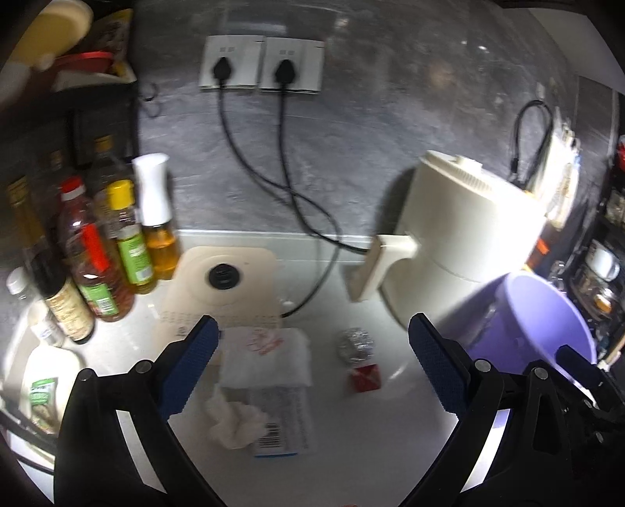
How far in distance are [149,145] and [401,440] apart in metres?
0.56

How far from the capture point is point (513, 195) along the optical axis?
8.00 inches

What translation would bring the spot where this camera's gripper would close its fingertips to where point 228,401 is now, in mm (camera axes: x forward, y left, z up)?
(84, 91, -131)

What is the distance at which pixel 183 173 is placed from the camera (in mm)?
346

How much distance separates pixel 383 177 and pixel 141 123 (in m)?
0.44

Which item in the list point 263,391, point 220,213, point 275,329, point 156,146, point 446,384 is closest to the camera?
point 446,384

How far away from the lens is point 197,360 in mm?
84

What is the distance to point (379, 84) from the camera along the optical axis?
307mm

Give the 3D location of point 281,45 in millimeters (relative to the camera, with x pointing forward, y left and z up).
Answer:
(248, 44, 295)

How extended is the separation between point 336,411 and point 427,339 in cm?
21.3

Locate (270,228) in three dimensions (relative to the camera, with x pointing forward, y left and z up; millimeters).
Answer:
(437, 76, 42)

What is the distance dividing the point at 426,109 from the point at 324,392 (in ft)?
1.55

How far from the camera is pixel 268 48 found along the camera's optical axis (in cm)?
24.8

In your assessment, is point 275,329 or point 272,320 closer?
point 275,329

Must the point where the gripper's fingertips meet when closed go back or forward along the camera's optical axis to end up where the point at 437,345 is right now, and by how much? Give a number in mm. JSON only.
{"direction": "back", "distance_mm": 49}

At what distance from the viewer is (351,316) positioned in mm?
371

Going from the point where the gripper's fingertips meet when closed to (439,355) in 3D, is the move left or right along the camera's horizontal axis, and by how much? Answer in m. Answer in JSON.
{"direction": "right", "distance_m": 0.051}

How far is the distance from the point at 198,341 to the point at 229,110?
1.109 ft

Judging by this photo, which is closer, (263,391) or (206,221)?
(263,391)

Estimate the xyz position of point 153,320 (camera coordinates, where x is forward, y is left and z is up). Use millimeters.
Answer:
(295, 239, -106)

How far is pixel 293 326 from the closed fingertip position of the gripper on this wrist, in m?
0.22

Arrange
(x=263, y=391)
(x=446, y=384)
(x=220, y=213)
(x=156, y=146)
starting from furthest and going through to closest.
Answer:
(x=220, y=213) → (x=156, y=146) → (x=263, y=391) → (x=446, y=384)

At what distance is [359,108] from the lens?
33.0 centimetres

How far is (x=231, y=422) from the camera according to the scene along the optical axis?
0.18 m

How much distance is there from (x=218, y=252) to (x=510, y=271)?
18.55 inches

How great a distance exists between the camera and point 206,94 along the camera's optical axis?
10.98 inches

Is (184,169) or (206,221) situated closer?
(184,169)
